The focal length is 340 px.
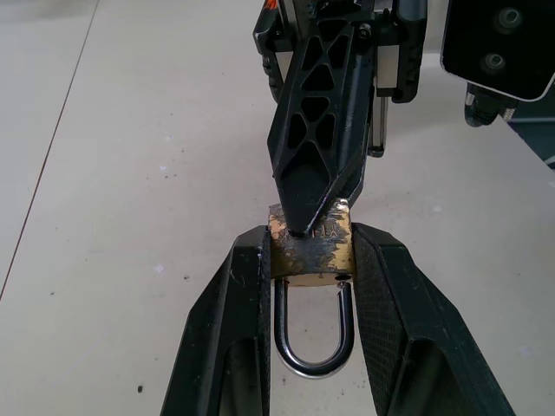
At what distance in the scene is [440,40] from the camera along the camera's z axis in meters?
0.137

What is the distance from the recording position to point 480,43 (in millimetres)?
127

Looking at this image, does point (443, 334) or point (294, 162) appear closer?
point (443, 334)

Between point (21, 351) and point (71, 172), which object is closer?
point (21, 351)

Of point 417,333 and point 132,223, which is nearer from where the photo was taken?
point 417,333

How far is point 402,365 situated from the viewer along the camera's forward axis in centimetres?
6.1

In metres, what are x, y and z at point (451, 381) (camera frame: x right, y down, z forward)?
(0.028, 0.028, 0.054)

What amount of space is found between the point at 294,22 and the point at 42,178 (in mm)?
247

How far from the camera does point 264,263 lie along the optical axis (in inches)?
3.16

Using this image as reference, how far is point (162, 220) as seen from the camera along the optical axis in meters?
0.237

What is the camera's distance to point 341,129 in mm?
98

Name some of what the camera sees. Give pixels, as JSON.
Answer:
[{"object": "silvery shackle", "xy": [312, 347]}]

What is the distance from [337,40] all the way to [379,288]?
8.1 centimetres

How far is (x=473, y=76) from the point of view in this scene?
0.443 ft

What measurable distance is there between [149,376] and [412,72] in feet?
0.613

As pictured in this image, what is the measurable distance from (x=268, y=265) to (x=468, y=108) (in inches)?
4.89

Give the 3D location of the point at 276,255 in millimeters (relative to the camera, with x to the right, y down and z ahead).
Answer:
(0, 12, 93)

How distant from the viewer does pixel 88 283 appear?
0.211 m
